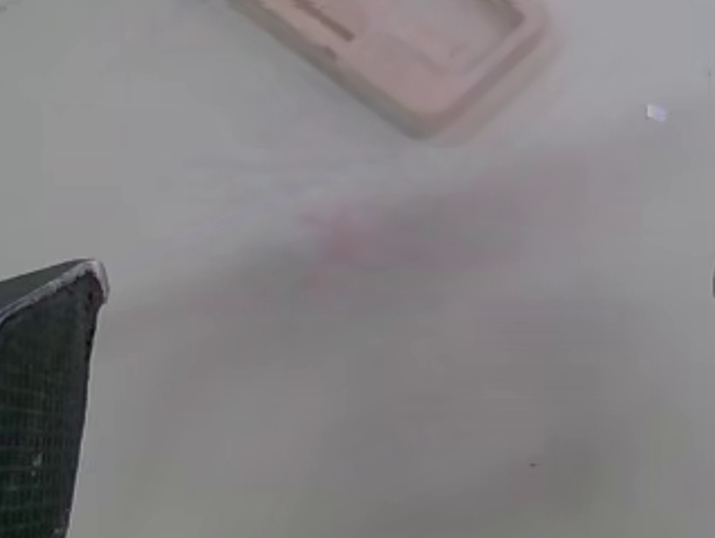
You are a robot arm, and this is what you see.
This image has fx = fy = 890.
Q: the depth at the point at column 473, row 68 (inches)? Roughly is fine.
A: I'd estimate 9 in.
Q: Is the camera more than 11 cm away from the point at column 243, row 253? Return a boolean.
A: True
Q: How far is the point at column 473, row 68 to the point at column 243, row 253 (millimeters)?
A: Estimated: 81 mm.
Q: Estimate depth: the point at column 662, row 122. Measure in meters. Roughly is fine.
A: Roughly 0.22 m from the viewpoint.
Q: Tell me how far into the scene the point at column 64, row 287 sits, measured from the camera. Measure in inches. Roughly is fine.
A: Somewhere near 4 in.
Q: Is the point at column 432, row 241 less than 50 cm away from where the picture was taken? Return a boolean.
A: True
